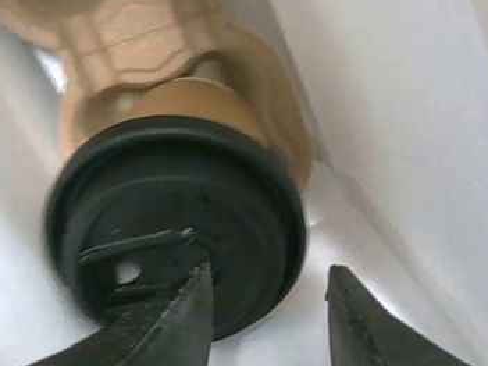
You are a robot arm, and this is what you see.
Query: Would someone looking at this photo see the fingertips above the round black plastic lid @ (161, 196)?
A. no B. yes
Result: A
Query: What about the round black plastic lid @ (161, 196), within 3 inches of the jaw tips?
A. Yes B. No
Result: A
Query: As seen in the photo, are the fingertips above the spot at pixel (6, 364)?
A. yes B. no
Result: A
